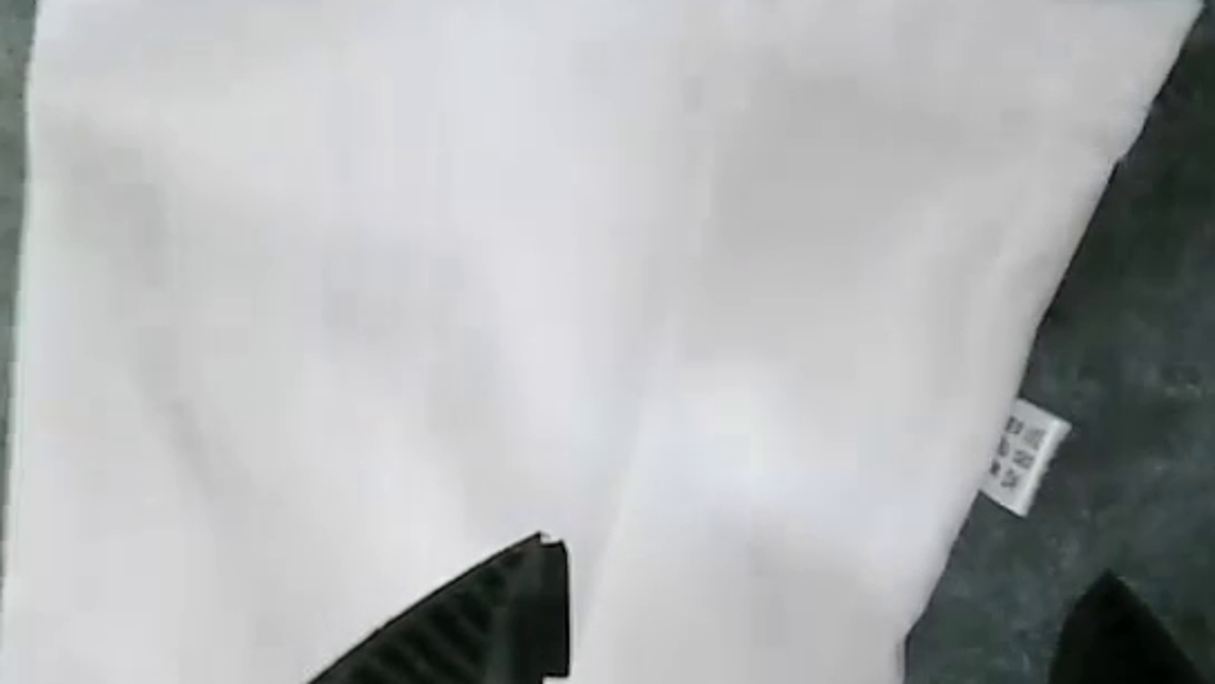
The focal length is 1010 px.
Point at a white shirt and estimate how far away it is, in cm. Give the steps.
Position in the image: (532, 278)
Edges: (28, 174), (977, 491)
Size in the image = √((977 − 28)² + (491 − 174)²) = 1001 px
True size ≈ 16.7 cm
Depth = focal length × true size / size in the image = 1010 × 16.7 / 1001 = 16.9 cm
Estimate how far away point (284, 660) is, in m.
0.190
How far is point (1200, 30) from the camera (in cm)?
14.4
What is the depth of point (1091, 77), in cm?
14.6
